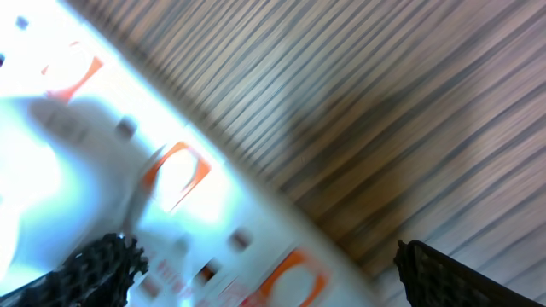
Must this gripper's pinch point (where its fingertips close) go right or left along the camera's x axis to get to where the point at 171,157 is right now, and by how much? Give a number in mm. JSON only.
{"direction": "left", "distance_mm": 34}

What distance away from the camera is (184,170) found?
0.096m

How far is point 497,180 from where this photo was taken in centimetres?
9.9

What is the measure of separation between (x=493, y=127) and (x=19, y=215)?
0.480 ft

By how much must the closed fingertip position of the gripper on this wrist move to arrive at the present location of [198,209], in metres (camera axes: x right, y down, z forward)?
(-0.025, -0.015, 0.000)

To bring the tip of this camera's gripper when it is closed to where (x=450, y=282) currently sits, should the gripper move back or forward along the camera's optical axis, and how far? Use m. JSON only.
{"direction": "back", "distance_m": 0.023}

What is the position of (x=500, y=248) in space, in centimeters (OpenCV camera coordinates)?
(8.5, 3.6, 10.1)

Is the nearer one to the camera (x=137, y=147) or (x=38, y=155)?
(x=38, y=155)

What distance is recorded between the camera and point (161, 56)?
0.388 feet

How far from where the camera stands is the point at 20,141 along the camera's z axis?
0.218ft

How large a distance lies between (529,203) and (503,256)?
0.070 ft

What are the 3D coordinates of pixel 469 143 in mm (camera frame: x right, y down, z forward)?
(72, -3, 99)

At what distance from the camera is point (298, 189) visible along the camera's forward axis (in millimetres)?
113

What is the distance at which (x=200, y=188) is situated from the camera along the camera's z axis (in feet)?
0.312

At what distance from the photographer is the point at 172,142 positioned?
0.320 feet

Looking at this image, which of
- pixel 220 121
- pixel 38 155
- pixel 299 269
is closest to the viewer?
pixel 38 155

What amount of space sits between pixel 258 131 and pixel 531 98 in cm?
9.7

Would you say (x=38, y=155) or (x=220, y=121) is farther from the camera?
(x=220, y=121)

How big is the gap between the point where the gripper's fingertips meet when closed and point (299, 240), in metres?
0.011

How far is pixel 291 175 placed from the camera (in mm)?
113

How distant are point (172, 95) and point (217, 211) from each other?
0.176ft

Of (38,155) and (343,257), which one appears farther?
(343,257)

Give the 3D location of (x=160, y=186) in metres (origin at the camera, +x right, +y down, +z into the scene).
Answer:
(-0.038, 0.012, 0.096)

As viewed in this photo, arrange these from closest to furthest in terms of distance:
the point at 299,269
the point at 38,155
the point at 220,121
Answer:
the point at 38,155, the point at 299,269, the point at 220,121

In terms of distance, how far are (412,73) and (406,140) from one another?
24mm

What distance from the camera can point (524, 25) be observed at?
0.304 feet

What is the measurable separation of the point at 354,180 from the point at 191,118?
0.223 ft
